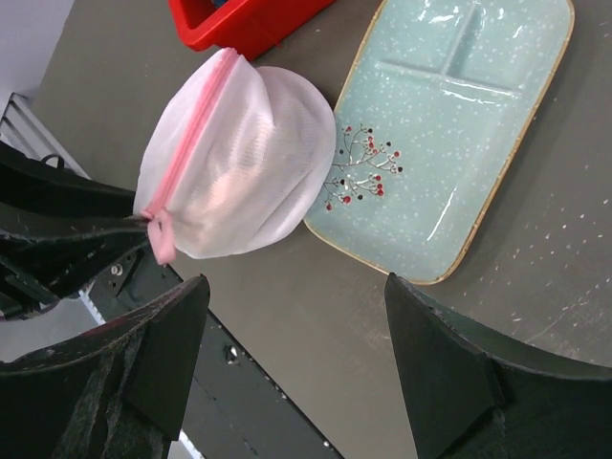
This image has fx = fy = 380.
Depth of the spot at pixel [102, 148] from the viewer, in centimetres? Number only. 49
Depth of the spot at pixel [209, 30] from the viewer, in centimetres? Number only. 30
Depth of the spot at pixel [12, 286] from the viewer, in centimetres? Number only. 22
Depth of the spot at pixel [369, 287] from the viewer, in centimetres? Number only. 31
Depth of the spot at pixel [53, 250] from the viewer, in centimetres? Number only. 22
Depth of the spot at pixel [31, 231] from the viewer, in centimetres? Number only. 19
